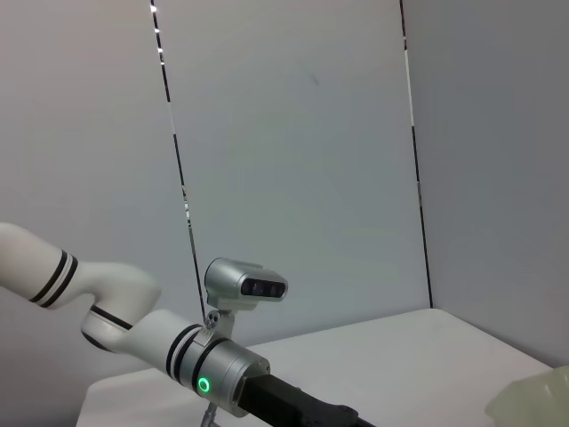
Question: camera to point (436, 100) distance pls
Give it in cm.
Answer: 86.4

Question: depth from camera for point (90, 72)
Give it in cm.
Answer: 80.7

Question: In this picture, how far from the camera is point (314, 278)? Give it in cm.
Answer: 93.2

Question: What is the distance between the camera and point (189, 163)? Give it in cm.
Answer: 85.7

Question: Which is farther away in this picture, point (306, 117) or point (542, 285)?
Answer: point (306, 117)

